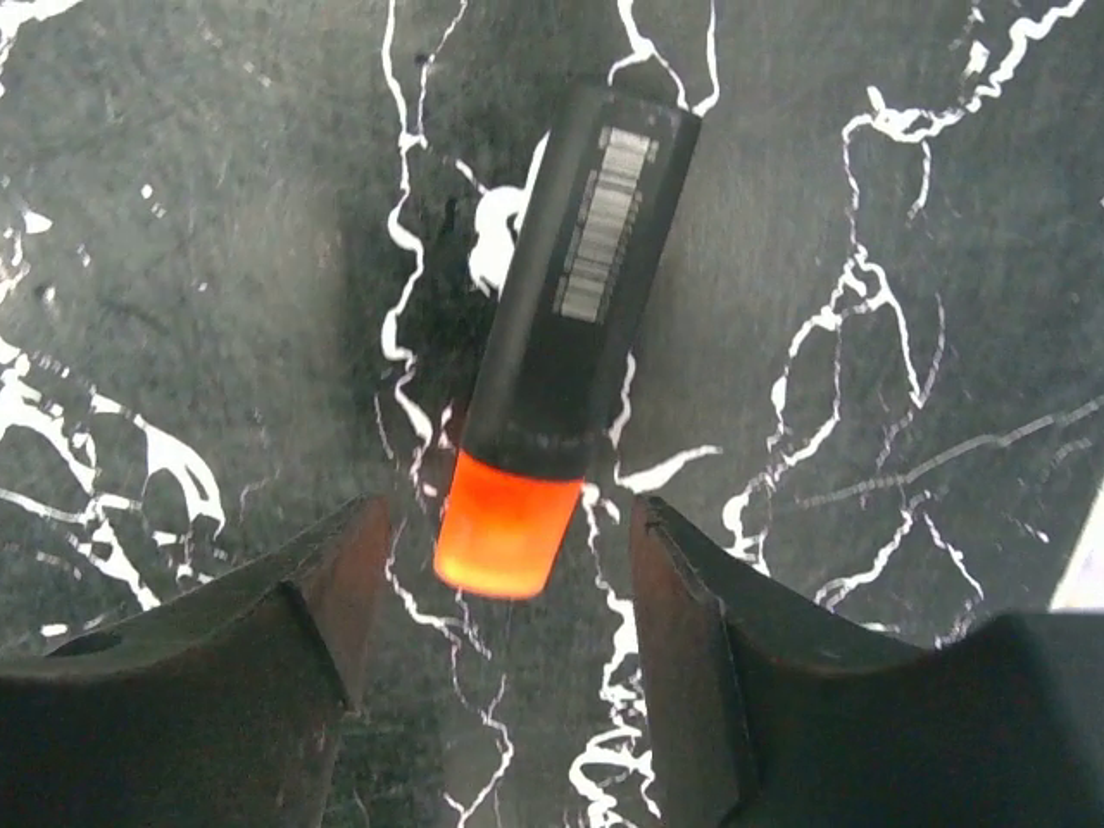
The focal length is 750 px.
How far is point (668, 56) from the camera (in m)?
0.126
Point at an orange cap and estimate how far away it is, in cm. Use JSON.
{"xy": [508, 509], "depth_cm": 15.4}
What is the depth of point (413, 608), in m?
0.191
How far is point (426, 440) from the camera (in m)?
0.165
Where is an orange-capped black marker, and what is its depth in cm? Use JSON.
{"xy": [620, 145], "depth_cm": 12.2}
